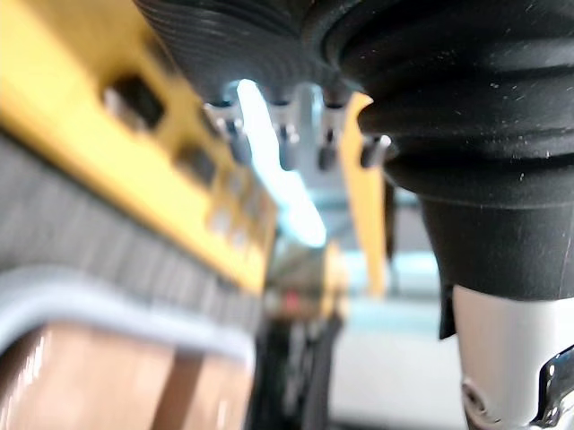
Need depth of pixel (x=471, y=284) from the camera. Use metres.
0.073 metres
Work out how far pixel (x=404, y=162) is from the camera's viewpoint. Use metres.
0.071 metres
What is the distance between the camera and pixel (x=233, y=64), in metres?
0.089 metres
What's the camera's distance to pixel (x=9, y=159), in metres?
0.523 metres
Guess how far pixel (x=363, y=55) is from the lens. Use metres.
0.058 metres
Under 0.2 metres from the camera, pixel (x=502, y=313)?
yes
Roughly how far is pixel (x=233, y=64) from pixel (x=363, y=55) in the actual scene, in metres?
0.050 metres
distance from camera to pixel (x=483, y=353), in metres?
0.102 metres
